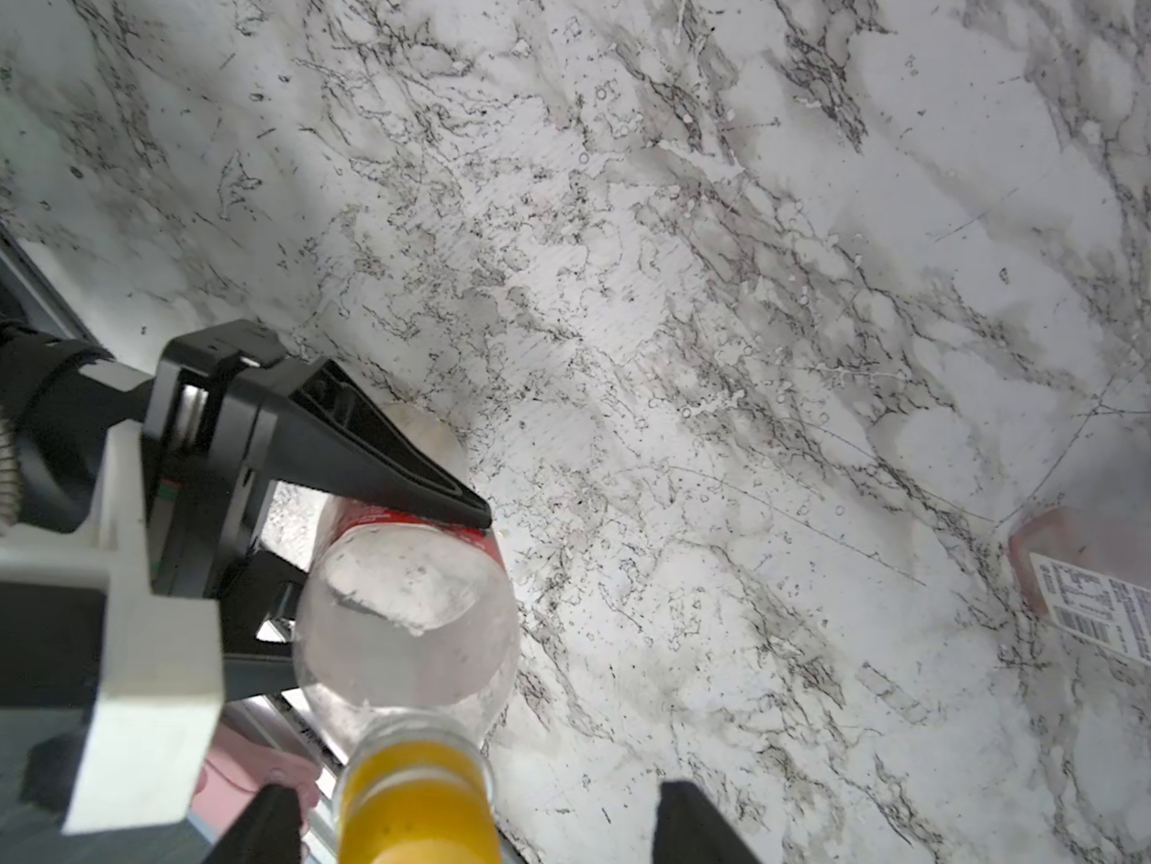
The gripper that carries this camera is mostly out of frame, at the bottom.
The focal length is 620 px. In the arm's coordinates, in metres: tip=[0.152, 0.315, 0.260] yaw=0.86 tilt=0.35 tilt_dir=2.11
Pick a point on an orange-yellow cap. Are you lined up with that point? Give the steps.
Orange-yellow cap: pixel (420, 860)
Where the gripper would land: (483, 783)
Error right in the picture ≈ -0.011 m
Error up in the picture ≈ -0.008 m
Picture right, in the arm's axes = (cos(yaw), sin(yaw)) = (cos(0.86), sin(0.86)) = (0.652, 0.758)
Picture up, in the arm's axes = (-sin(yaw), cos(yaw)) = (-0.758, 0.652)
Move = error right × picture right + error up × picture up = -0.011 × (0.652, 0.758) + (-0.008) × (-0.758, 0.652) = (-0.001, -0.014) m
New position = tip + move = (0.152, 0.315) + (-0.001, -0.014) = (0.151, 0.301) m
Length of the move = √((-0.001)² + (-0.014)²) = 0.014 m
Lined up (within 0.02 m)? 0.014 < 0.02, so yes
